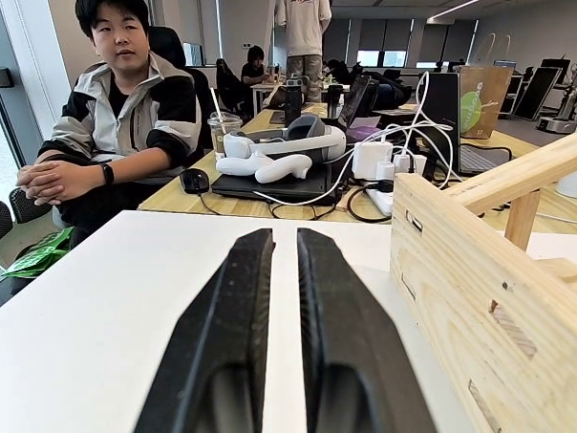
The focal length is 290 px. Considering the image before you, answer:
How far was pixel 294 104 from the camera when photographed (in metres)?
1.311

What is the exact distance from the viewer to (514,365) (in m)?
0.159

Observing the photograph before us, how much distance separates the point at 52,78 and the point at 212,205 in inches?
42.67

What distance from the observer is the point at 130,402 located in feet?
0.741

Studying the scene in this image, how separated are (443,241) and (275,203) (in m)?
0.402

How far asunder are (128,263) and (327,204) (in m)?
0.364

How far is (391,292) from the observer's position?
0.336m

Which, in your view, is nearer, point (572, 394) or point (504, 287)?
point (572, 394)

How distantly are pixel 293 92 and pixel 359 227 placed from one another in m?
0.973

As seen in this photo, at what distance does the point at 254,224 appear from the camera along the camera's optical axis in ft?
1.638

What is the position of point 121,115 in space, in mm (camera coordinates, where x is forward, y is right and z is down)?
(922, -521, -315)

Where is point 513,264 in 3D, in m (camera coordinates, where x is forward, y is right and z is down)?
(0.161, 0.125, 0.027)

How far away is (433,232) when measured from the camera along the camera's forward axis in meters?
0.231

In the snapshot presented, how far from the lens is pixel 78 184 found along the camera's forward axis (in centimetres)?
72.3

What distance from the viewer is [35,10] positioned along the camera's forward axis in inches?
40.92

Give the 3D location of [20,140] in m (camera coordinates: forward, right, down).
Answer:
(1.259, -1.163, -0.330)

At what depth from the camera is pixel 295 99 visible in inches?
51.25

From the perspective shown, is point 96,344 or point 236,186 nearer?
point 96,344

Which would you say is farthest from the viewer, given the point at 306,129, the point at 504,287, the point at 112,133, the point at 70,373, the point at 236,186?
the point at 112,133

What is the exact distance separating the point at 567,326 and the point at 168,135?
98.1 centimetres

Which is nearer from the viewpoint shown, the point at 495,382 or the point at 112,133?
the point at 495,382

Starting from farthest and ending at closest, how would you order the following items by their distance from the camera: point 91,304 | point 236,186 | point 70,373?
point 236,186
point 91,304
point 70,373

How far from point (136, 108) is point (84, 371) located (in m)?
0.896
